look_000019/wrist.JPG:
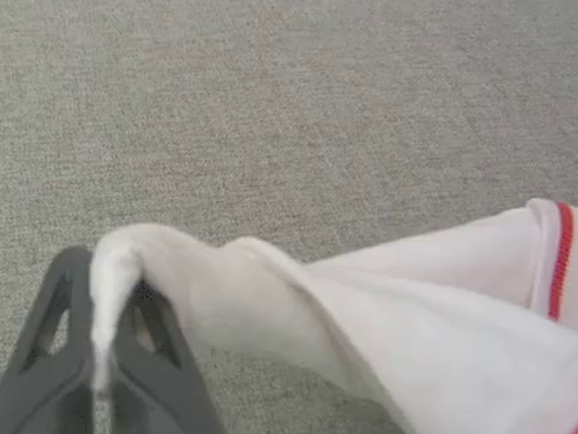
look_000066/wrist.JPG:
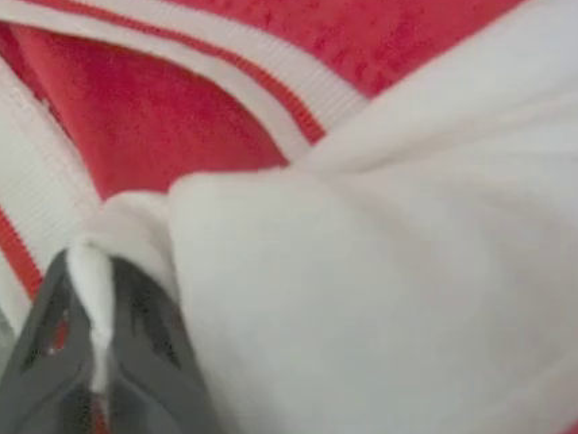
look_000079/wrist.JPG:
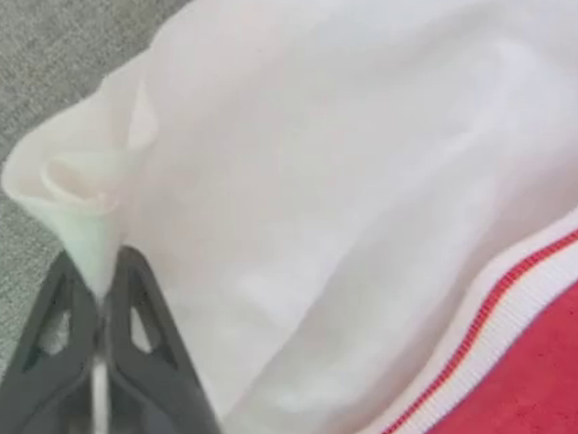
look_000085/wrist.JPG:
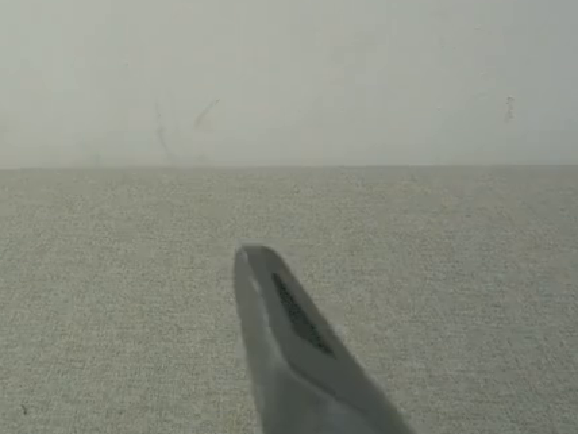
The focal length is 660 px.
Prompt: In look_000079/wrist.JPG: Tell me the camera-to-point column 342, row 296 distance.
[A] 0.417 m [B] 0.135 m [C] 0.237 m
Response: B

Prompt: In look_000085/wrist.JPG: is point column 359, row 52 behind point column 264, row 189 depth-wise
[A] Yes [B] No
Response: A

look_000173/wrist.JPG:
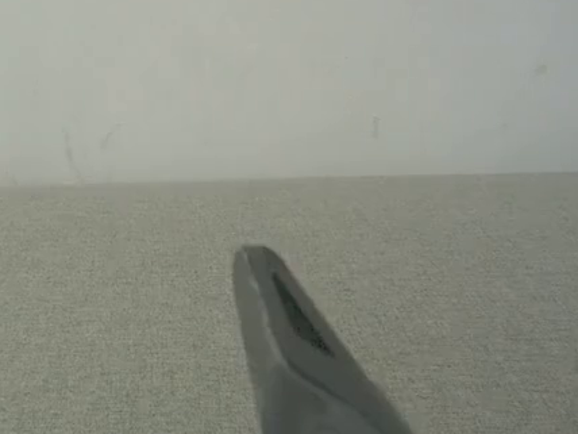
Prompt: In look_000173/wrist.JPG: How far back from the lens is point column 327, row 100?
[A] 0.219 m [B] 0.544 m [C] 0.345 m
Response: B

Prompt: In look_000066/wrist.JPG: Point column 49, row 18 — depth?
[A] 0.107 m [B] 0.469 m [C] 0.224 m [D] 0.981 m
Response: A

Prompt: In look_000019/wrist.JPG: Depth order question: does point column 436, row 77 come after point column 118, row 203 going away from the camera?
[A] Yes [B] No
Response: A

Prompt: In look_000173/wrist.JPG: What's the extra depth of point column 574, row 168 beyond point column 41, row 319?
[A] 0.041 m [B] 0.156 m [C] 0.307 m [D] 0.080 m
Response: C

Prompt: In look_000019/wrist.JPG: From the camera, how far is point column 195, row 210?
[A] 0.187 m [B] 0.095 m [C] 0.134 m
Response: A

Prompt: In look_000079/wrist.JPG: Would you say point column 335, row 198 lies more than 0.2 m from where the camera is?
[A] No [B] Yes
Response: A

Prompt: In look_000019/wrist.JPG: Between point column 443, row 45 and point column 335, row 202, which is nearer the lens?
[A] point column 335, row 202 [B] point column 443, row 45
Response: A

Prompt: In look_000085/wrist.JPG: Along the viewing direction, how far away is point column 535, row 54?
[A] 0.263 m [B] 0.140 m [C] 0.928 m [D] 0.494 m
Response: D

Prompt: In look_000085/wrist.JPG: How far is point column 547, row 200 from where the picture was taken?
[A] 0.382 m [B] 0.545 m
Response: A

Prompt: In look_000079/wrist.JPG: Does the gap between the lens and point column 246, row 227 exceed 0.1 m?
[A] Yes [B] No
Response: A

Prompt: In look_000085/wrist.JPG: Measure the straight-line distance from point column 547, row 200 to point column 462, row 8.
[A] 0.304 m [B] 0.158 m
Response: B

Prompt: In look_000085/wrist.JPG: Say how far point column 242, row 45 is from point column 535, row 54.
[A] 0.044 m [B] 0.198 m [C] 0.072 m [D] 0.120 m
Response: B

